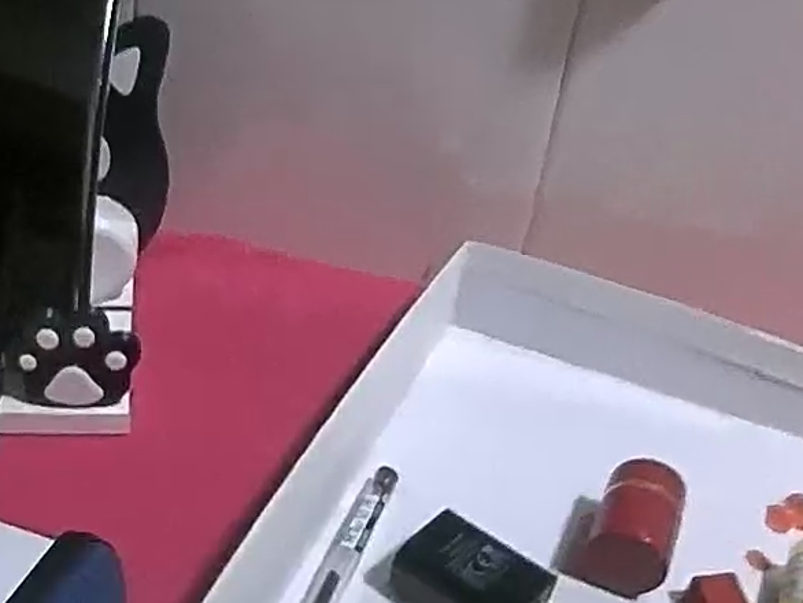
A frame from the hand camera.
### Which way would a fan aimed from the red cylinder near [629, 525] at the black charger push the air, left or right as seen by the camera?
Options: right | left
left

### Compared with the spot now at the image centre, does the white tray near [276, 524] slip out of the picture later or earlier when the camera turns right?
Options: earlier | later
earlier

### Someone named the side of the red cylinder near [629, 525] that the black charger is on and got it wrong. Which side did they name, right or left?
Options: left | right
right

